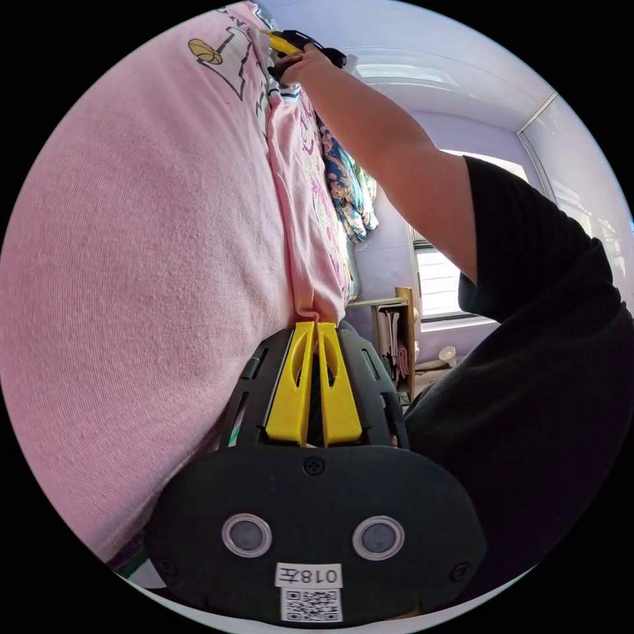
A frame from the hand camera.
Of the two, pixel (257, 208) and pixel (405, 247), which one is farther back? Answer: Pixel (405, 247), by depth.
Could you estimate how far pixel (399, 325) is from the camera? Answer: Roughly 44.0 inches.
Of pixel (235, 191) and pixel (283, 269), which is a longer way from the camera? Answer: Pixel (283, 269), it's more distant.
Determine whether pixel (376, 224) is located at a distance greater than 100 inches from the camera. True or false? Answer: False.
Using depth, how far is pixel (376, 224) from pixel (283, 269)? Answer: Around 52.6 inches.
